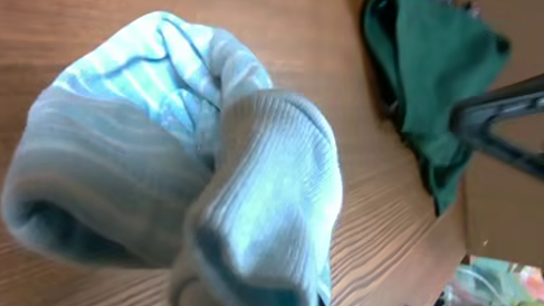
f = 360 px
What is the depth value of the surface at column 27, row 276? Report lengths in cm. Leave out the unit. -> 16.7
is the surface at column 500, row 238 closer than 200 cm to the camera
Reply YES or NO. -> YES.
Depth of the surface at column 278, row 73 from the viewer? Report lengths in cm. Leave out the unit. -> 31.1
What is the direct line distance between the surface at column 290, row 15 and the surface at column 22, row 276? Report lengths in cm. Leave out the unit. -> 27.6
